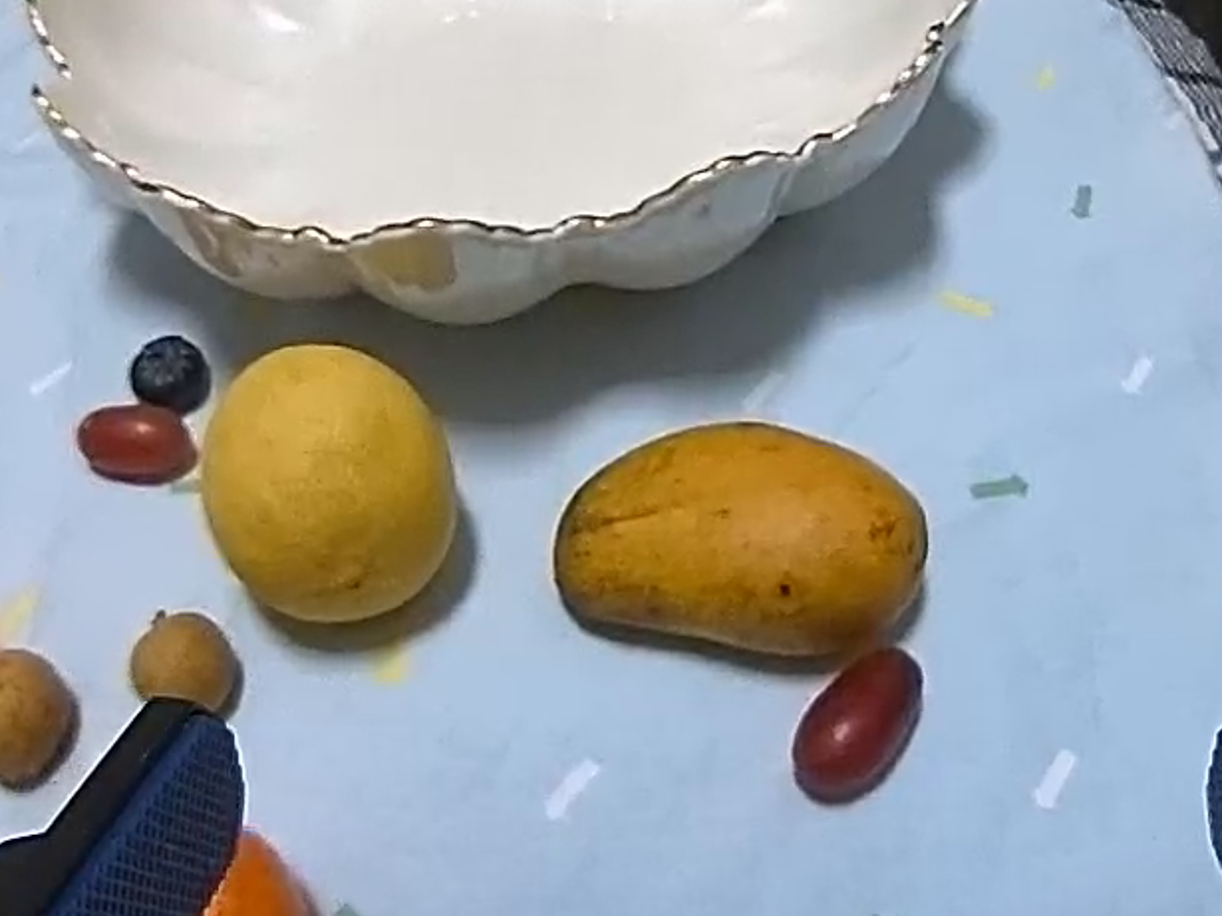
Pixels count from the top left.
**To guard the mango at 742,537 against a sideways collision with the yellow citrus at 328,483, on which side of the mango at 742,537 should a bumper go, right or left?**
Left.

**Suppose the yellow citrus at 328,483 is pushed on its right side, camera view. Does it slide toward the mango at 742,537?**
No.

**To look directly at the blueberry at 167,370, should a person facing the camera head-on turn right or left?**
Right.

